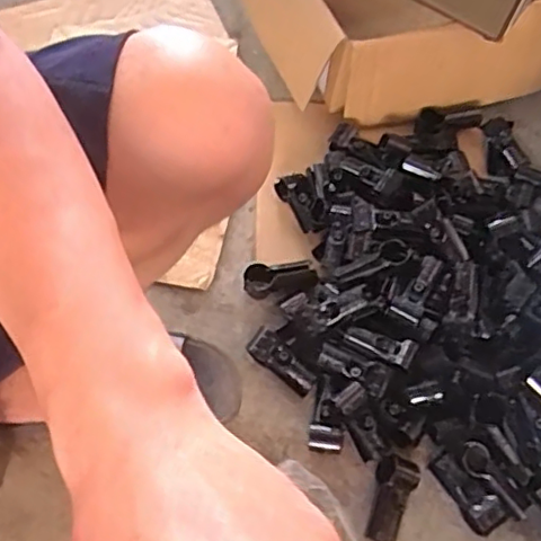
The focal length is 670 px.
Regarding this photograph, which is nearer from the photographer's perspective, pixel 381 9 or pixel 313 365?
pixel 313 365

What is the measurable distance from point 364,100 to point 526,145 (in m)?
0.228

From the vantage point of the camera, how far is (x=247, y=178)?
0.394m

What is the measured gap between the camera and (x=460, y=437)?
71.2 centimetres

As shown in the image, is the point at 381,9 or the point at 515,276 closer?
the point at 515,276

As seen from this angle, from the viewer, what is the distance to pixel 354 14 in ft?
3.110

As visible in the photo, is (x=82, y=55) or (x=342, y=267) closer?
(x=82, y=55)

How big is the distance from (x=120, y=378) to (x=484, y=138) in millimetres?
735

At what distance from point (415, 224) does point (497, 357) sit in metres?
0.169

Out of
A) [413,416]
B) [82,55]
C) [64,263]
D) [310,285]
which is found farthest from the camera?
[310,285]

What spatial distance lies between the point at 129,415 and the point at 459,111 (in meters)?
0.734

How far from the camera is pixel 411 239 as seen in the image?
2.458 feet

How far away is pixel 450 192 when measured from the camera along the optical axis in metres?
0.801

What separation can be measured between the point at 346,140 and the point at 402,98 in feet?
0.487

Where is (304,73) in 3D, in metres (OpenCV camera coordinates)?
(0.045, -0.262, 0.865)

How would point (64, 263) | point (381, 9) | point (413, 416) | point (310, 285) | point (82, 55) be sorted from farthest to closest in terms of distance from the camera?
1. point (381, 9)
2. point (310, 285)
3. point (413, 416)
4. point (82, 55)
5. point (64, 263)

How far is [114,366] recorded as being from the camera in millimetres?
258

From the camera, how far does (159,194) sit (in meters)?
0.366

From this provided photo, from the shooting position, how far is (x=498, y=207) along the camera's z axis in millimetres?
796

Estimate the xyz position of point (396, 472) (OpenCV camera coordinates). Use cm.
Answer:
(12.5, 19.9, 68.8)

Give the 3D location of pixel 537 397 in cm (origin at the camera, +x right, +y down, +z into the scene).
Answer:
(27.8, 12.9, 71.7)

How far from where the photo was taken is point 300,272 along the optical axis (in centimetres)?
76.9

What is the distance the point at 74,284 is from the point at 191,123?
0.121m
